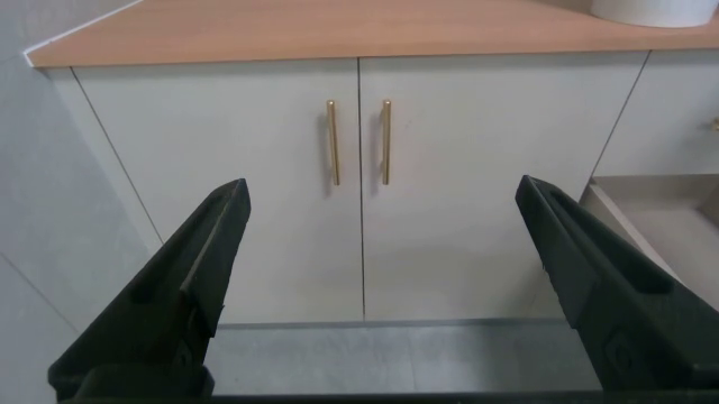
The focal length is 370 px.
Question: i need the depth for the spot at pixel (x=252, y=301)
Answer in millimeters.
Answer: Somewhere near 864 mm.

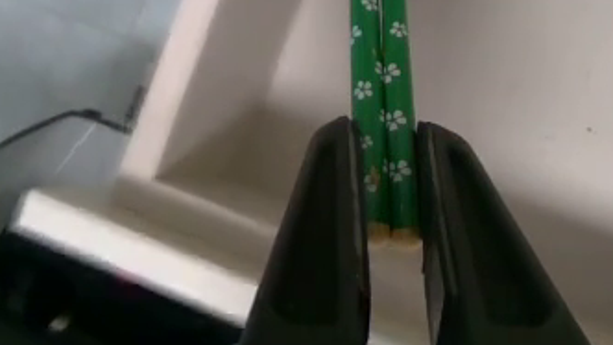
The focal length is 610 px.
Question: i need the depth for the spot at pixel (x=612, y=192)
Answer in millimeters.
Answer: Somewhere near 389 mm.

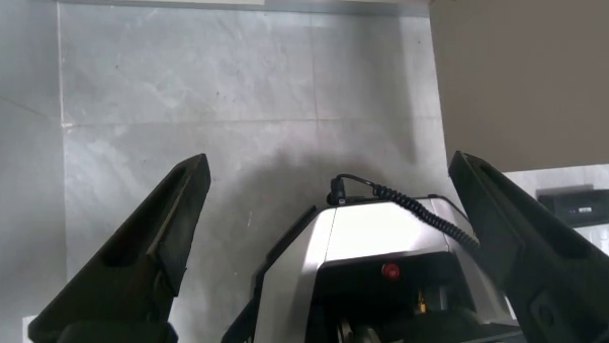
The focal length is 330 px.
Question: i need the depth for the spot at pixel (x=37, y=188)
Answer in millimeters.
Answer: Somewhere near 605 mm.

